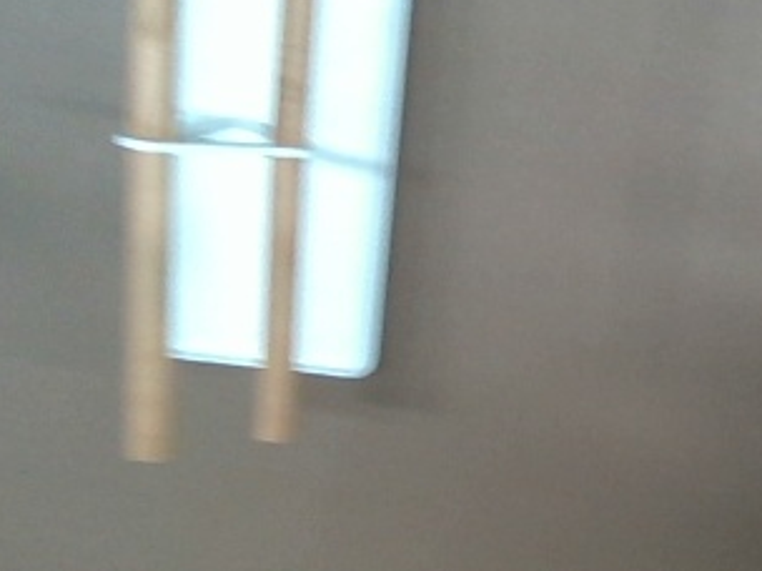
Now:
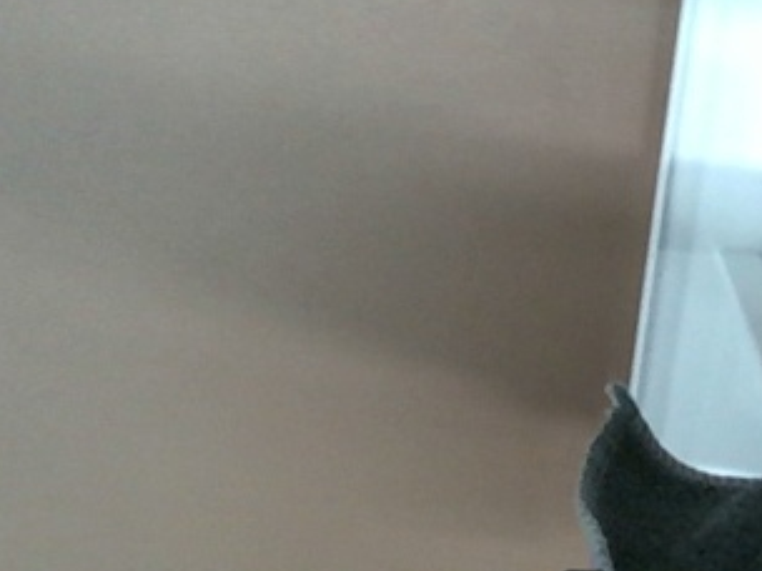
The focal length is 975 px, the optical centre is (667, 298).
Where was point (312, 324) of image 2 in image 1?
out of view
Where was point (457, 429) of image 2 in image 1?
[23, 262]
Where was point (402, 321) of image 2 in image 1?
out of view
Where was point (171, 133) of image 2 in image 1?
out of view
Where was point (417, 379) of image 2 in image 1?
out of view
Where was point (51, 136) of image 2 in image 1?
out of view
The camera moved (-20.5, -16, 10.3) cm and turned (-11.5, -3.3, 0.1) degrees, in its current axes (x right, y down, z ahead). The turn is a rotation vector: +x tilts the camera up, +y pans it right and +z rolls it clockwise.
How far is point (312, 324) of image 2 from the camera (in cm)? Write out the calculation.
In image 1: out of view, so can't triangulate
Estimated depth ≈ 34.4 cm
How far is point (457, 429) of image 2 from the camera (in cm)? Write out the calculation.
In image 1: (23, 262)
Lens distortion: small
Corrected for the turn = (23, 262) rotated by (11.5, 3.3, -0.1) degrees = (85, 68)
Disparity in x = 85 − 457 = -372 px
Pixels from centre = 85 − 667 = -582 px
Depth = (focal length × move right − pixels from centre × move ahead) ÷ disparity = (975 × (-20.5) − (-582) × 10.3) ÷ (-372) = (-19987.5 − (-5994.6)) ÷ (-372) = -13992.9 ÷ (-372) = 37.6 cm
